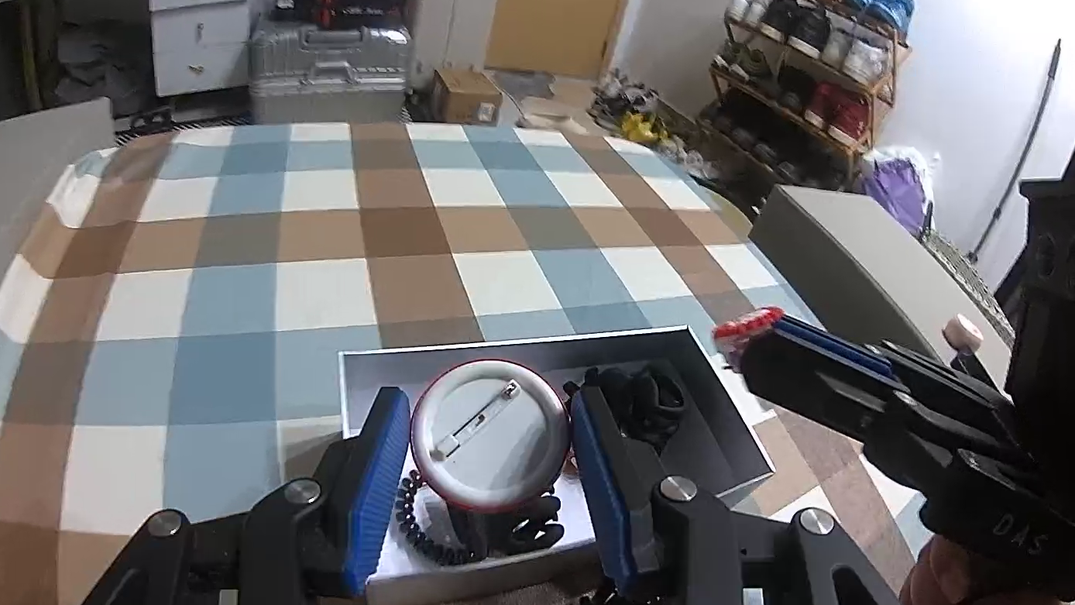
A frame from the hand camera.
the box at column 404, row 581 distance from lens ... 0.13 m
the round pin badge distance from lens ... 0.12 m
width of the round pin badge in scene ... 0.04 m
